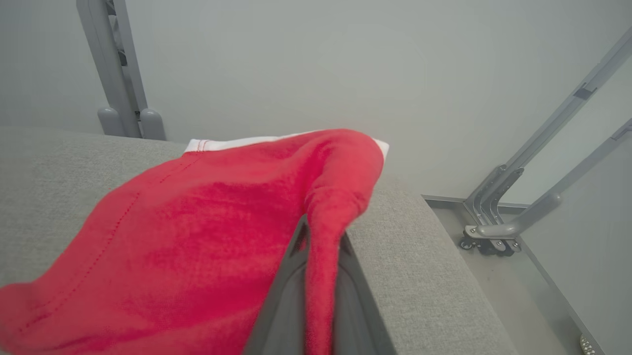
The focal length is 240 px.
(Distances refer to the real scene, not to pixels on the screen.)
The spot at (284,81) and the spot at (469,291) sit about 457 millimetres from each other.
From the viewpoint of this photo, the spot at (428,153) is 660 millimetres away.
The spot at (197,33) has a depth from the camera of 426 millimetres.
